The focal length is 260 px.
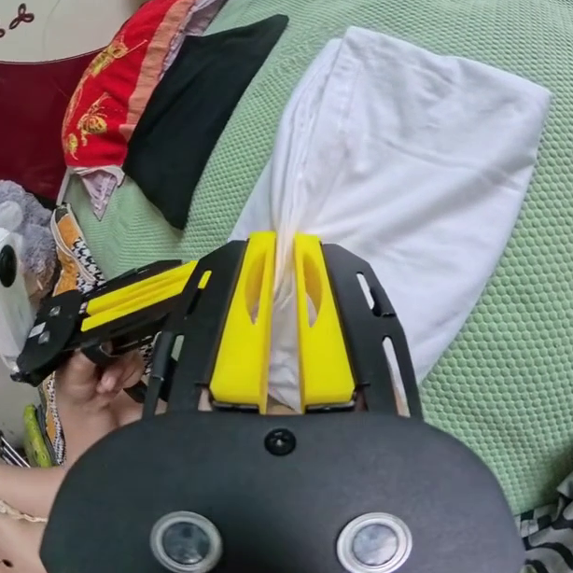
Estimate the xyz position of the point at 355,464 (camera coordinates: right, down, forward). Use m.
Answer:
(0.014, 0.037, 0.047)

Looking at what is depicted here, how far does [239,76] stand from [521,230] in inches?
14.04

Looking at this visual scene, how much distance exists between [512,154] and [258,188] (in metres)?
0.21

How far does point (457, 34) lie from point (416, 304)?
9.74 inches

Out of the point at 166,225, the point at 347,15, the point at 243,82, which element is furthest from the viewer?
the point at 166,225

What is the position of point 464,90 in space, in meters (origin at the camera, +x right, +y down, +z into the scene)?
(0.129, -0.134, 0.123)

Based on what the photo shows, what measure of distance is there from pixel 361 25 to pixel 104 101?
52.6cm

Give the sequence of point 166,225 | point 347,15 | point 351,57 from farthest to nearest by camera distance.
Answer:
point 166,225
point 347,15
point 351,57

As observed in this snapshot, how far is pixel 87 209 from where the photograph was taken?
0.51 m

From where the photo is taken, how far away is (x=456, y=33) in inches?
5.12

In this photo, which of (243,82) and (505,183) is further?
(243,82)

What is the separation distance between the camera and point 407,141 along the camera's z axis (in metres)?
0.15

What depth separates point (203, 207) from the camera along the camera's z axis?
11.17 inches

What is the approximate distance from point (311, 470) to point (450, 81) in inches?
9.01

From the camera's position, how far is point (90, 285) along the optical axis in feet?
1.70

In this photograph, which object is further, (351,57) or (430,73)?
(351,57)

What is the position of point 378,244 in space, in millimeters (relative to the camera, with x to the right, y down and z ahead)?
(63, -28, 171)

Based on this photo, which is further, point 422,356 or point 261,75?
point 261,75

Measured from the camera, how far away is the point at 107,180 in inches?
17.60

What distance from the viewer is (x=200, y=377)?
0.07m

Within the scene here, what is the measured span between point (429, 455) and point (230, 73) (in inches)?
16.24

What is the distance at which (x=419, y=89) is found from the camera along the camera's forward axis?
139 mm

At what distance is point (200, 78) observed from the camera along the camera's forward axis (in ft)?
1.01
